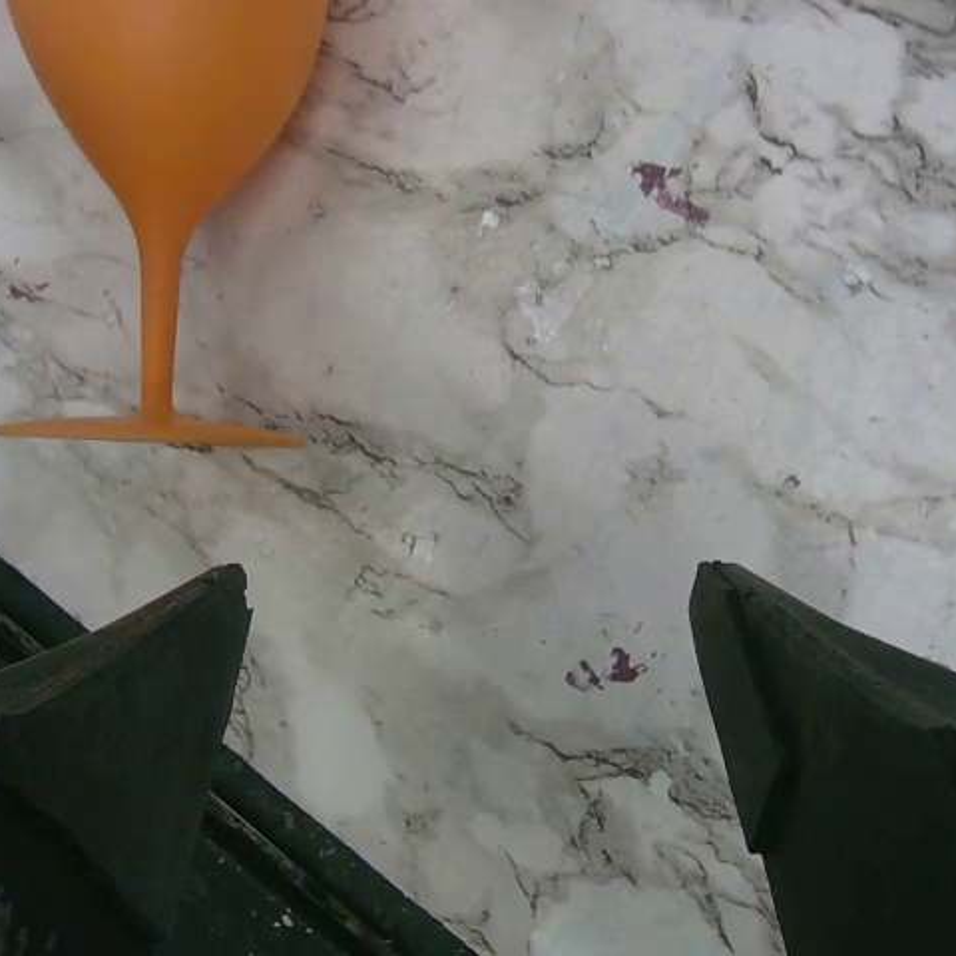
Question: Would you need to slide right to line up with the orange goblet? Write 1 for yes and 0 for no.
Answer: 0

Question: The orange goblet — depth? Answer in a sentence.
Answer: The orange goblet lies at roughly 0.182 m from the camera.

